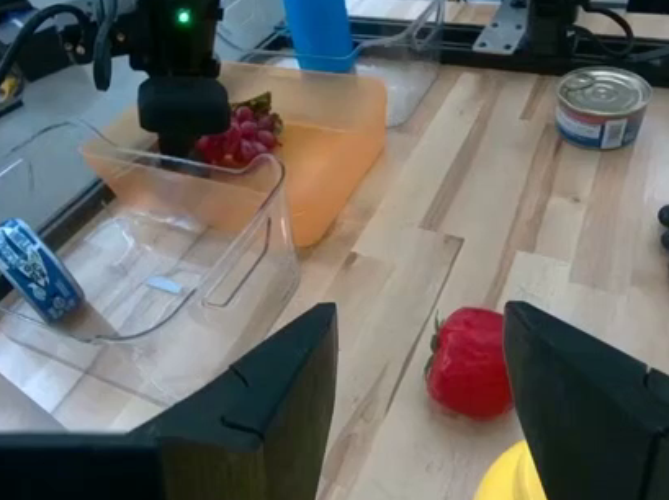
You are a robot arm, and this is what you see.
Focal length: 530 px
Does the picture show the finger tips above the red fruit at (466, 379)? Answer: yes
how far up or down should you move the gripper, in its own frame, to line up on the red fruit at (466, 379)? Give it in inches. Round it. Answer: 5 in down
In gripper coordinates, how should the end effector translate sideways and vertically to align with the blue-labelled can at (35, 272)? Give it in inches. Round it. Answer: 10 in left and 4 in down
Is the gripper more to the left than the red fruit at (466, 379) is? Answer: yes
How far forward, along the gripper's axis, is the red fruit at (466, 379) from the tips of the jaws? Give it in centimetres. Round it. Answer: 16 cm
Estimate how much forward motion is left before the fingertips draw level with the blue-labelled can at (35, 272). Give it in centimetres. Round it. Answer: 25 cm
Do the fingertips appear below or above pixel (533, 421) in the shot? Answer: above
